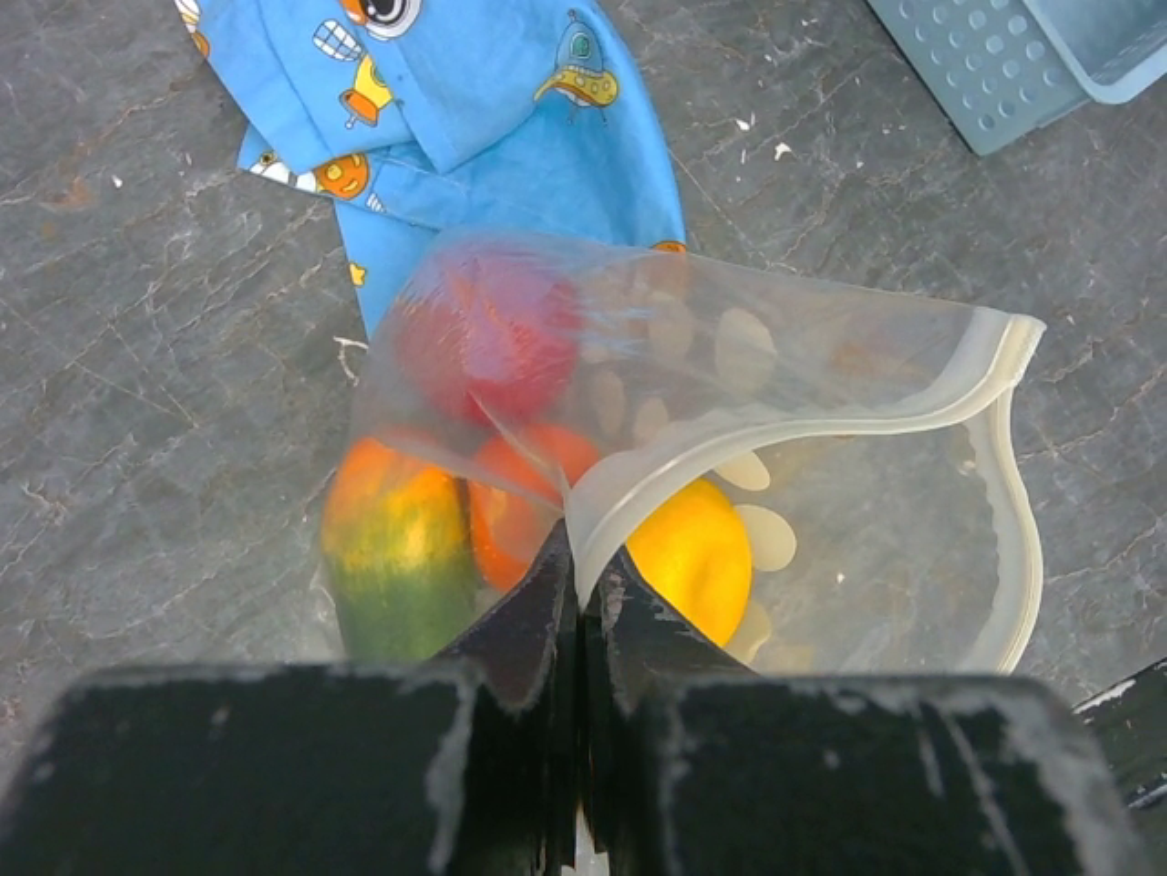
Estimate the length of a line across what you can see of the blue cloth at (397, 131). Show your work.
True span ~ 18.6 cm
Opposite edges: (254, 173), (634, 63)
Span in pixels = sqrt((634 - 254)**2 + (173 - 63)**2) = 396 px
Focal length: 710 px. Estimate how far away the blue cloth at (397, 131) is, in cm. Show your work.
Depth = focal length * true span / span in pixels = 710 * 18.6 / 396 = 33.3 cm
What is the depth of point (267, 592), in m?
0.33
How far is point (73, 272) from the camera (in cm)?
32.3
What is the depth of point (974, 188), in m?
0.40
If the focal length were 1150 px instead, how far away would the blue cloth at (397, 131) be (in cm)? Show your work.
Depth = focal length * true span / span in pixels = 1150 * 18.6 / 396 = 54.0 cm
